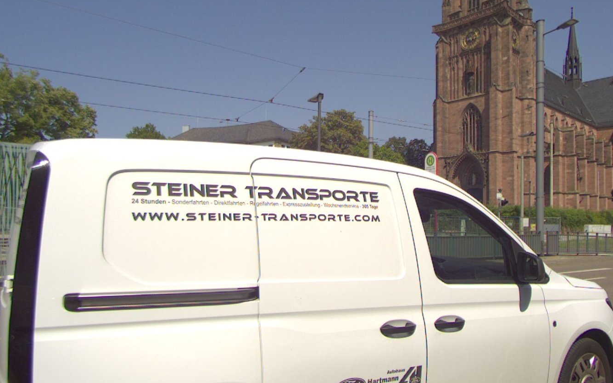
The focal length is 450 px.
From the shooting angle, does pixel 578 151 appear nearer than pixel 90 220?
No

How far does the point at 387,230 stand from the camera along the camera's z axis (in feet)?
7.70

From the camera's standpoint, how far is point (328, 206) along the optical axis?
2.25m

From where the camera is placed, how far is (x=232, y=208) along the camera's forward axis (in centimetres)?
199

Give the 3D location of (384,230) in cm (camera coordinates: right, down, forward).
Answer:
(40, 19, 234)

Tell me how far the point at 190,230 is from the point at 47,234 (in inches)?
20.1

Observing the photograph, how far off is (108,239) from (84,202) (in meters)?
0.16

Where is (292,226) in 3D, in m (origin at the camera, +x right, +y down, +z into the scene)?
(-0.07, 0.16, 2.11)

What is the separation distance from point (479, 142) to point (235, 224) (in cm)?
7473

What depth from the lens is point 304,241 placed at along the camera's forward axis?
6.95 ft

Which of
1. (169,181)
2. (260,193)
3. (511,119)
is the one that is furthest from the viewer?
(511,119)

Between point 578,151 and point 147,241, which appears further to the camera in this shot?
point 578,151

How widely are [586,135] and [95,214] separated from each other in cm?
9174

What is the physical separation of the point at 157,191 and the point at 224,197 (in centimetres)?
29

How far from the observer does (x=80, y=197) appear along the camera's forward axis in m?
1.70

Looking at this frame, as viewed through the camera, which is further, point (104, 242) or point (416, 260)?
point (416, 260)

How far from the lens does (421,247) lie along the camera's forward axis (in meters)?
2.44

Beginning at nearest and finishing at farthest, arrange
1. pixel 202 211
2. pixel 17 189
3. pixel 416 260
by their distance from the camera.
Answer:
pixel 17 189 → pixel 202 211 → pixel 416 260

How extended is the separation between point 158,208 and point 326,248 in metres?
0.80

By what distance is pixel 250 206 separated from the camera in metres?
2.04

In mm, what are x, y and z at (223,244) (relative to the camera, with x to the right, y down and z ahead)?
(-346, 213, 1878)

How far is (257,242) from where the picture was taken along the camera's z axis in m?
1.95

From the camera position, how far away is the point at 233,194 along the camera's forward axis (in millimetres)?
2024
